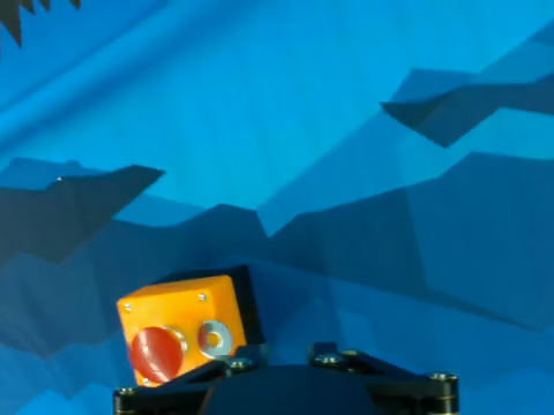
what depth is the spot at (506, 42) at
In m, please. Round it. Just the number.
0.32

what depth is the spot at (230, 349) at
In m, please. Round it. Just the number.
0.35

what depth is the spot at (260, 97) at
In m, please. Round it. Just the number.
0.39

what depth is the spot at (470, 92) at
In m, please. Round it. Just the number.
0.33

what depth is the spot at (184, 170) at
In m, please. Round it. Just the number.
0.42

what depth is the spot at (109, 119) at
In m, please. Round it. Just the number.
0.44

